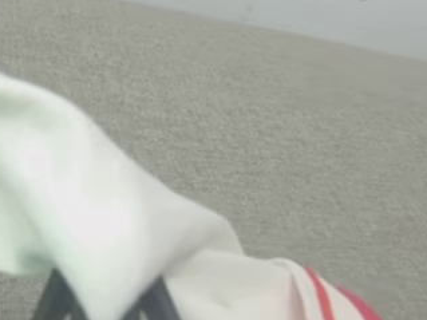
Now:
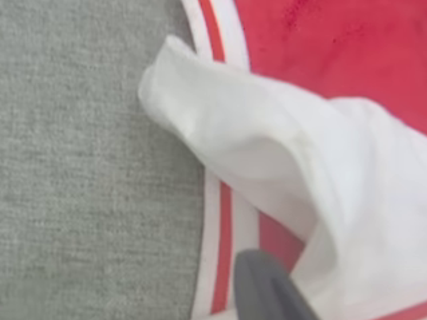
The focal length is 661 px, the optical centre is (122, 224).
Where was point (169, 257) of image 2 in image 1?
out of view
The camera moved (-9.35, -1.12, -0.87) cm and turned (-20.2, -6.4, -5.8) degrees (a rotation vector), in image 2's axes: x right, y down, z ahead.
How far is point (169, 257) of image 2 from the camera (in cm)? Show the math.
Match in image 1: out of view, so can't triangulate
Estimated depth ≈ 17.4 cm
